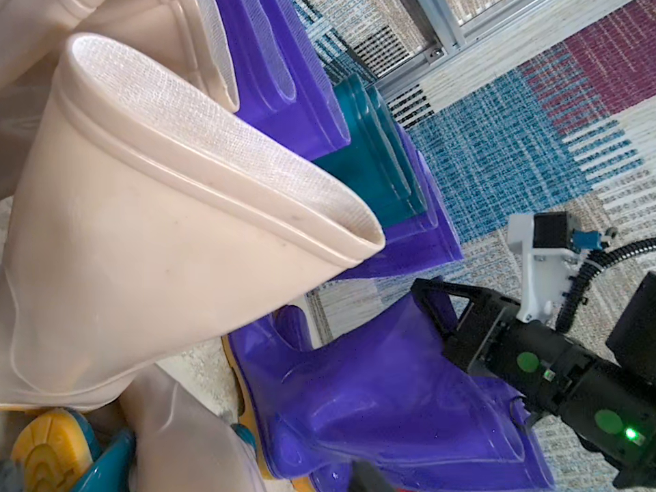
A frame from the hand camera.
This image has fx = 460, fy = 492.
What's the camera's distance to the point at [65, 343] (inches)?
It's about 8.5 in away.
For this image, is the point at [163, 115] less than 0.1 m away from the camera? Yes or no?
no
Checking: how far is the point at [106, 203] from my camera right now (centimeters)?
It's 16.2 cm away.
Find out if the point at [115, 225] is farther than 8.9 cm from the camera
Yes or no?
yes
